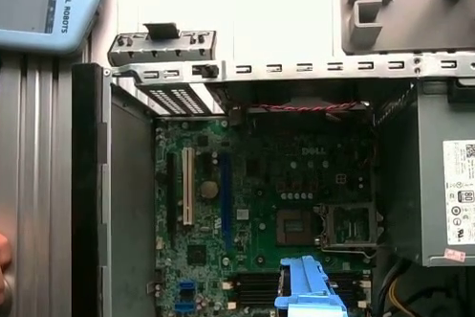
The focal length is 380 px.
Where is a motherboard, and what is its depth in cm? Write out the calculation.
Location: (259, 192)
Endpoints: (157, 222), (377, 222)
Apparent size = 377 - 157 = 220 px
Physical size ≈ 24.4 cm
Distance from the camera = focal length * physical size / apparent size = 380 * 24.4 / 220 = 42.1 cm
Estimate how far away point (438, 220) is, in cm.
28.0
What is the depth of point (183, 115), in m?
0.42
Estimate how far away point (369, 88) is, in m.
0.29
